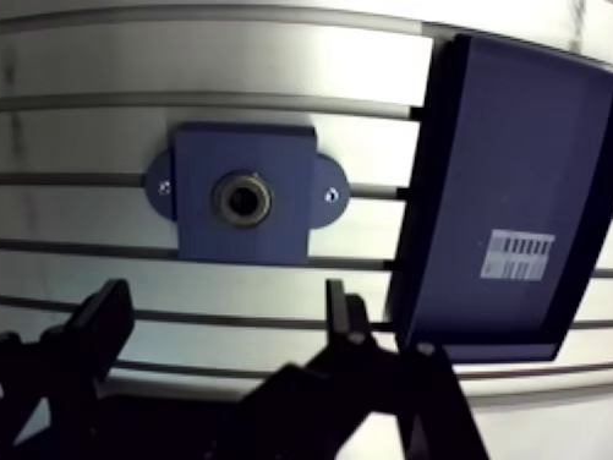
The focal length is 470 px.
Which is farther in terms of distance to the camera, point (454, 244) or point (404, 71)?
point (454, 244)

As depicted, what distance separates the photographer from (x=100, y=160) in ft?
0.86

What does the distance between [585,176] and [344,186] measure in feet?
0.54

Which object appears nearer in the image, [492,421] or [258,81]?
[258,81]

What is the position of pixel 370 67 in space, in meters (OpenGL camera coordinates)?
(0.035, 0.089, -0.245)

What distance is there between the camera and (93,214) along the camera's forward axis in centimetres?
27.8

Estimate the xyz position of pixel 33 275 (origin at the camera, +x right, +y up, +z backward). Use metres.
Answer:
(-0.197, -0.032, -0.296)

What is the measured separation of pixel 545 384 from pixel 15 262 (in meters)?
0.44

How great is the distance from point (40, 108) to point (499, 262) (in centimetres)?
31.2

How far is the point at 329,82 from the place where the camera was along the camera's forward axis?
0.25m

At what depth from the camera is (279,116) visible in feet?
0.84

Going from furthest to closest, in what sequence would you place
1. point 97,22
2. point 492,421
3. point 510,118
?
point 492,421 > point 510,118 > point 97,22

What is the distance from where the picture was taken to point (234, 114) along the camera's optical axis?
25.6 centimetres

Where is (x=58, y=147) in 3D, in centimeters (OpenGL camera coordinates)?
(-15.3, 5.2, -25.7)

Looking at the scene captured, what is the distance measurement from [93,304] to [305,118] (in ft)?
0.53

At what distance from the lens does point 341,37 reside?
238 mm

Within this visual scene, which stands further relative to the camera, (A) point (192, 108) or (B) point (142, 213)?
(B) point (142, 213)

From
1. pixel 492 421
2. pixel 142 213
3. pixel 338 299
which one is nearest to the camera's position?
pixel 338 299

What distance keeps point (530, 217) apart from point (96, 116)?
0.911ft

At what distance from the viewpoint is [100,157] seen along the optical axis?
0.26 m

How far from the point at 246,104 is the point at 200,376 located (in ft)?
0.67

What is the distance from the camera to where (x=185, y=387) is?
0.34 meters

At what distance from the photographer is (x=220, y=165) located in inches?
9.56
